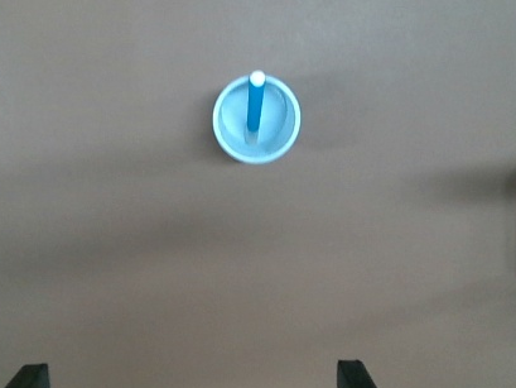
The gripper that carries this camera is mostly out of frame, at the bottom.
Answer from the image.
Q1. My hand camera: how far up or down to the blue marker @ x=255, y=110 from my aim? Report lengths in centimetres. Just the number. Use signs: + is up.
A1. 10.7

Q2. My hand camera: how far up or down to the pale blue cup @ x=226, y=135 from my aim? Report lengths in centimetres. Just the number. Positive means up.
A2. 8.0

Q3. How far do I need to slide sideways to line up with the pale blue cup @ x=226, y=135? Report lengths in centimetres. Just the number. Count right as positive.
A3. 1.4

Q4. Along the direction of approach, how far does the blue marker @ x=255, y=110 lie ahead of the tips? Report lengths in centimetres. Just the number.
A4. 37.9

Q5. Which side would I find the blue marker @ x=255, y=110 on relative to my fingers, left or right?
A5. right

Q6. Tell me how much farther the gripper must advance to line up with the pale blue cup @ x=226, y=135. Report lengths in centimetres. Just the number.
A6. 39.4

